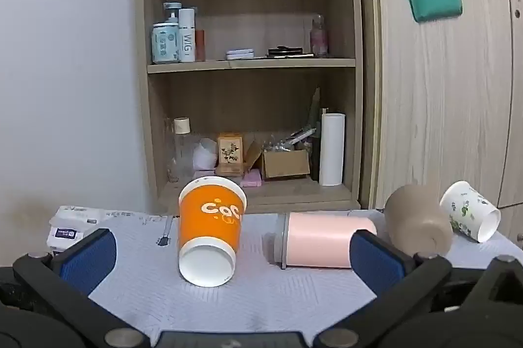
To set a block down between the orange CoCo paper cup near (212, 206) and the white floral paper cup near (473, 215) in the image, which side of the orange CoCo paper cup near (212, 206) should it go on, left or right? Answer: right
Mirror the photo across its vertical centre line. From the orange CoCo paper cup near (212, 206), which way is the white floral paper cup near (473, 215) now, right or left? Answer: left
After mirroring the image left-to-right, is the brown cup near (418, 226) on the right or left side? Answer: left
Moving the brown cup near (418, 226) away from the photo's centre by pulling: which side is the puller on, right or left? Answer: right
